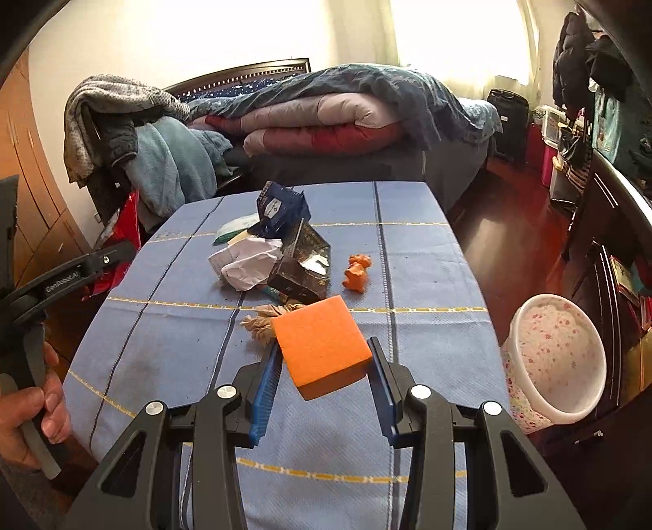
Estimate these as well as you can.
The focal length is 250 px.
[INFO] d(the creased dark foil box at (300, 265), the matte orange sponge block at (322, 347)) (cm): 15.4
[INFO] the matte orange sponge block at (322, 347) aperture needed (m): 0.034
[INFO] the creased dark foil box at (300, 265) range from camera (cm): 24.6
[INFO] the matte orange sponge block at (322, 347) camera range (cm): 10.0
